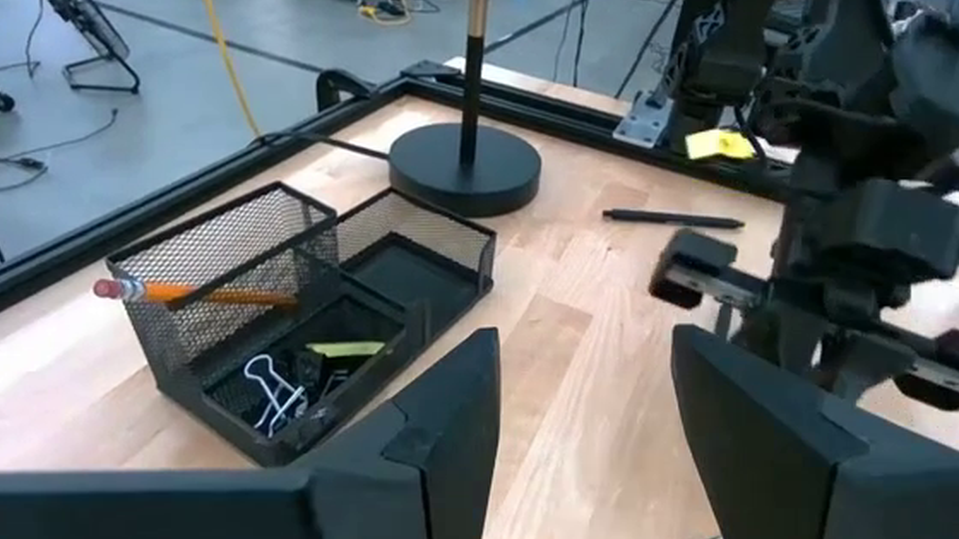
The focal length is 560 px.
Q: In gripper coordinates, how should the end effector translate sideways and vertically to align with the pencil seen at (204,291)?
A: Left by 17.6cm, down by 6.1cm.
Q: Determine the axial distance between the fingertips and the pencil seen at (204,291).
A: 15.7cm.
